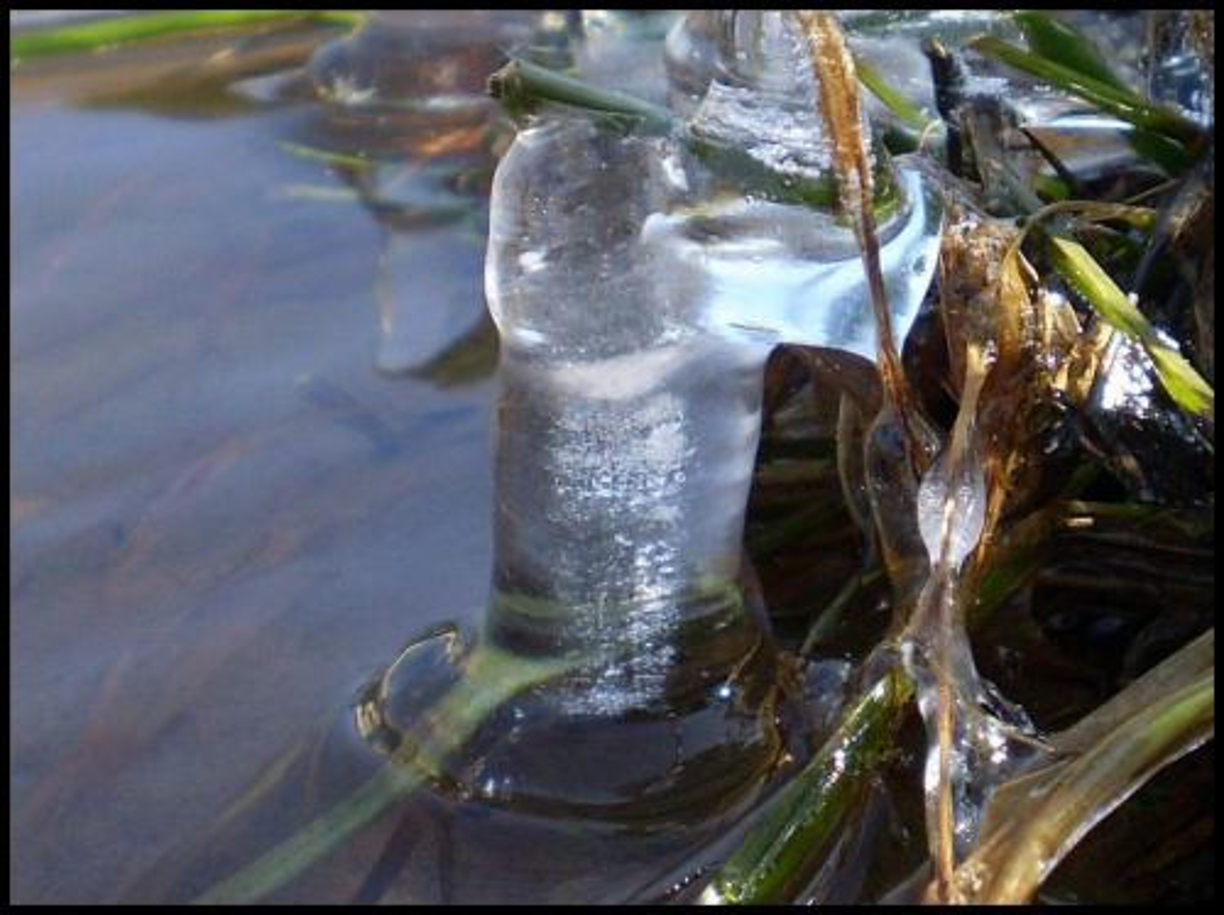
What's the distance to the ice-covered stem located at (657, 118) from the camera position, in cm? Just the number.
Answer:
31.7
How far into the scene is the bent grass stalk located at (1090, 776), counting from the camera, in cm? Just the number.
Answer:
29.1
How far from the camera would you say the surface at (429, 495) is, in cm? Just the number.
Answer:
40.1
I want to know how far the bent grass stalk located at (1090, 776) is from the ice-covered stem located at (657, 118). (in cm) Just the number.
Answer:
9.6
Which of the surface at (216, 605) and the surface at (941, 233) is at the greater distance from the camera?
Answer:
surface at (216, 605)
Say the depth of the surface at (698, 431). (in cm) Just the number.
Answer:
32.3
